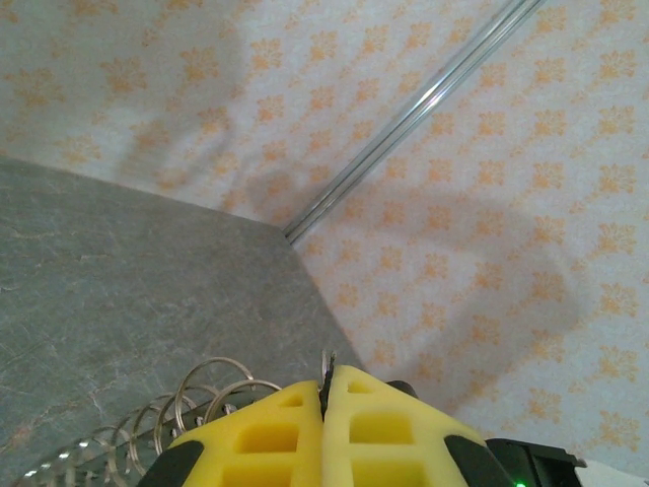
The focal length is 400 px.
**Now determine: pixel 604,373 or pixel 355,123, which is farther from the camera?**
Pixel 355,123.

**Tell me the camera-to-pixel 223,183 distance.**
Roughly 72.1 cm.

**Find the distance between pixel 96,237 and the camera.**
Roughly 49.9 cm.

